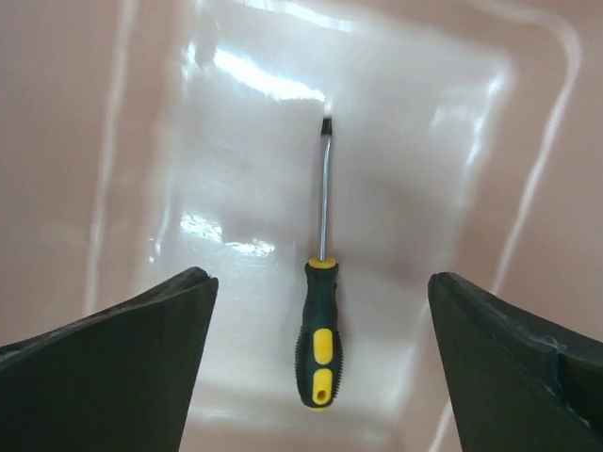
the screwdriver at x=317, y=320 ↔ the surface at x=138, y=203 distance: 0.107 m.
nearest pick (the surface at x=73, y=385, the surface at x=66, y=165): The surface at x=73, y=385.
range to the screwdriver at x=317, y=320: 0.215 m.
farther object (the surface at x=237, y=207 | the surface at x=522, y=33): The surface at x=237, y=207.
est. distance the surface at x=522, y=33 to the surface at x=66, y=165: 0.218 m.
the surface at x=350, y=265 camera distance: 0.224 m.
